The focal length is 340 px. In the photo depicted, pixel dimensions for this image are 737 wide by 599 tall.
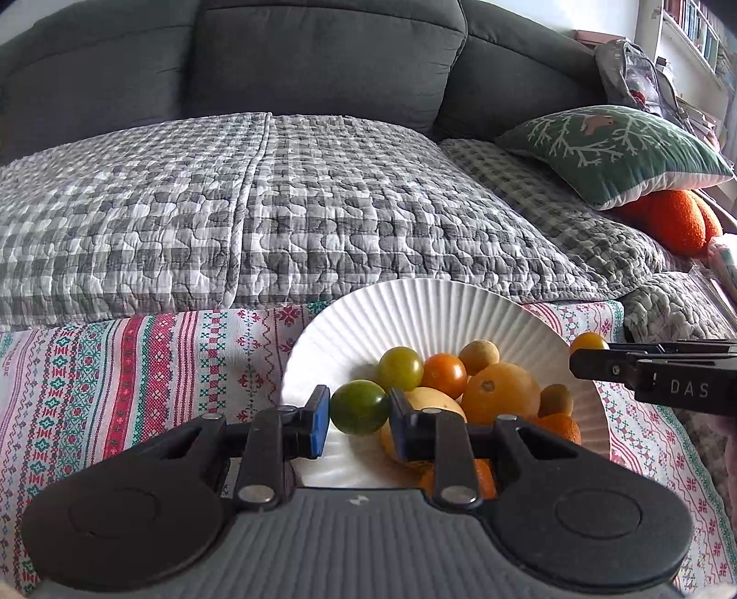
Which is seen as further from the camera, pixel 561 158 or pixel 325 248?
pixel 561 158

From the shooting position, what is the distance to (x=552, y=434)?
81mm

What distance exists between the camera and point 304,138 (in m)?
0.487

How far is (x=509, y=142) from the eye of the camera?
600 mm

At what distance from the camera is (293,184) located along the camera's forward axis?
314mm

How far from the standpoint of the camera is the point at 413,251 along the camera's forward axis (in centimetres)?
29.0

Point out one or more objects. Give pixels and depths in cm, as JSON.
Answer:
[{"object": "white plate", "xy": [414, 304], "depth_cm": 24.9}, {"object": "patterned cloth", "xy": [152, 368], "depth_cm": 20.6}]

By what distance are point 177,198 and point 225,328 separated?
0.133m

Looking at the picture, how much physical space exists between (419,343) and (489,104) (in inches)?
27.11

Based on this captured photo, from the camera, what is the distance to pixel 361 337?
22.3 centimetres

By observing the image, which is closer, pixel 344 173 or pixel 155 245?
pixel 155 245

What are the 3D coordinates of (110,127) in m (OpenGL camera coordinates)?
(-0.530, 0.401, -0.508)

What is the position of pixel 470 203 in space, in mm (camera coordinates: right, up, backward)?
(122, 122, -346)

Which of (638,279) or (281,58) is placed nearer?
(638,279)

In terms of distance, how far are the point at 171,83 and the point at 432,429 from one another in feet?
2.622

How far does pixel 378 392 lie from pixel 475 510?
0.299 feet

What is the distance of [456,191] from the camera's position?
0.376m

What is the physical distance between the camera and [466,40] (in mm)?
574
